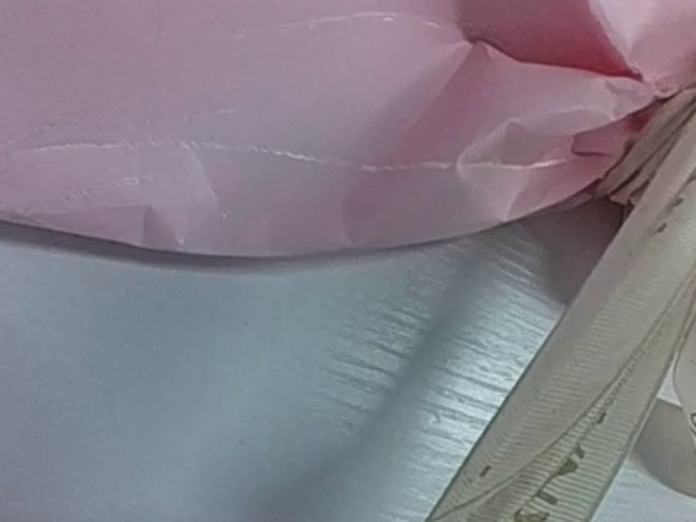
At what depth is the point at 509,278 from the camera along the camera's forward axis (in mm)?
147

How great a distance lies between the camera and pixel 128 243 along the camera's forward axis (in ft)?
0.420

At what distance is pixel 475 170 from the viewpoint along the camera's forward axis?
13.3cm

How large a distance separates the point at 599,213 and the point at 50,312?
14.3 cm

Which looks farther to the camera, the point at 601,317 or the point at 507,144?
the point at 507,144

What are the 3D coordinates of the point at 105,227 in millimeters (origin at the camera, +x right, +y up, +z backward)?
(-54, 8, -127)

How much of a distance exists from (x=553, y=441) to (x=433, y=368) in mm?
44

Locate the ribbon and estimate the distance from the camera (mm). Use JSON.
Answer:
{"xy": [633, 340], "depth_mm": 99}

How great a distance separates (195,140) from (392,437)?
8.0 cm

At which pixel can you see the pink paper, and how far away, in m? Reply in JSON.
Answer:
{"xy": [172, 57], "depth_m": 0.130}

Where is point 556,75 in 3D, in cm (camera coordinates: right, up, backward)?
(4.6, 4.2, -12.6)

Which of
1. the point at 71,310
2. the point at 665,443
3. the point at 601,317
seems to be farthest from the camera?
the point at 665,443

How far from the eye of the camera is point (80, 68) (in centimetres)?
13.1

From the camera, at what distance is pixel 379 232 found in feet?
0.451

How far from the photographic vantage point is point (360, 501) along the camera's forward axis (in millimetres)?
128

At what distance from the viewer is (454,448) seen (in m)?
0.135

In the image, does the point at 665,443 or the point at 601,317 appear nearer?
the point at 601,317

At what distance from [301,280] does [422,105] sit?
0.049m

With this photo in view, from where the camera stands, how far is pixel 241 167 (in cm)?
13.2
